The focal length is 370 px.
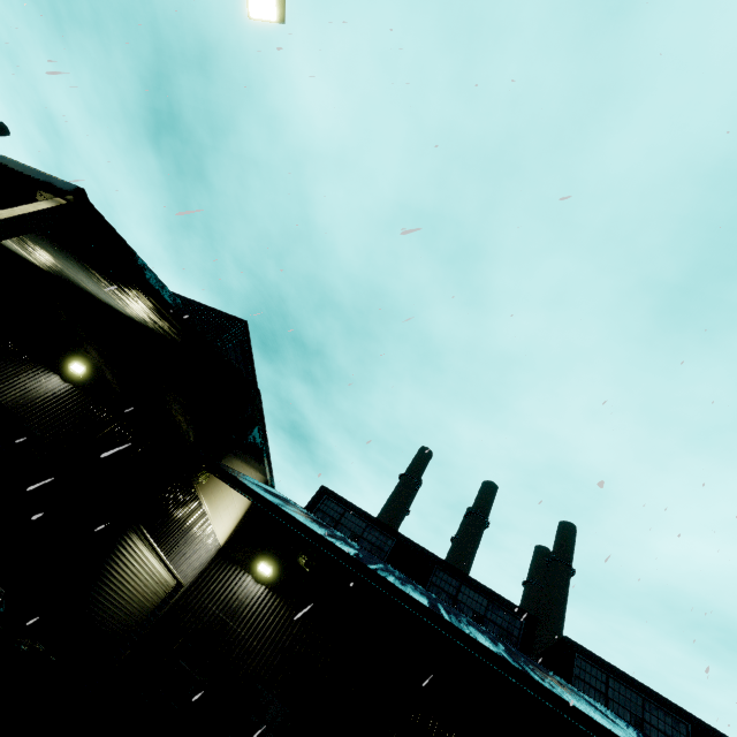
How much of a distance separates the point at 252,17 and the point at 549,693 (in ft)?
42.8

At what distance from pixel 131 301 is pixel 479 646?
409 inches

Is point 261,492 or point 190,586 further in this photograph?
point 190,586

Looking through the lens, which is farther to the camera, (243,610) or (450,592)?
(450,592)

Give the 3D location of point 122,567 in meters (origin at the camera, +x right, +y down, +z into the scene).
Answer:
(-6.26, 5.06, 9.38)

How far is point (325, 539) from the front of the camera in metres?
7.80

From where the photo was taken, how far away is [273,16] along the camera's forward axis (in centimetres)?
655

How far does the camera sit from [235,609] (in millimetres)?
11914

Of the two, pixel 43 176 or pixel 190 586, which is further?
pixel 190 586

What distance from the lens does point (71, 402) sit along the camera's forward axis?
391 inches

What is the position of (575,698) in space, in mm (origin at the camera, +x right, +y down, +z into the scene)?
(4400, 7023, 7844)

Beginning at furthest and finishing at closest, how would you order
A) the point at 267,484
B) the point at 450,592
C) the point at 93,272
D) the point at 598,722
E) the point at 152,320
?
the point at 450,592
the point at 267,484
the point at 152,320
the point at 93,272
the point at 598,722

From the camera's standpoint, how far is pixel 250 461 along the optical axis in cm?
1245

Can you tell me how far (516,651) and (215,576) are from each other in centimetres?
979

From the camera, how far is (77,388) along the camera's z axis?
1030 centimetres

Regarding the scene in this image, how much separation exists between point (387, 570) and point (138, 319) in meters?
10.1

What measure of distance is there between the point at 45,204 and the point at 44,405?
23.5 feet

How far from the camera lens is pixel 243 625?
11.6m

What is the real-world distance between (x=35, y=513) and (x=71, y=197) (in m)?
6.76

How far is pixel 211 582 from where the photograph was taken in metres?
12.4

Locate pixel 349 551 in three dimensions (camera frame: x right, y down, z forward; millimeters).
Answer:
(-444, 4268, 8617)

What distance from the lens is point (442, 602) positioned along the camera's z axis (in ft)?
37.5

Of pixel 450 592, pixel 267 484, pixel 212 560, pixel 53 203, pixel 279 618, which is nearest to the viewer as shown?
pixel 53 203
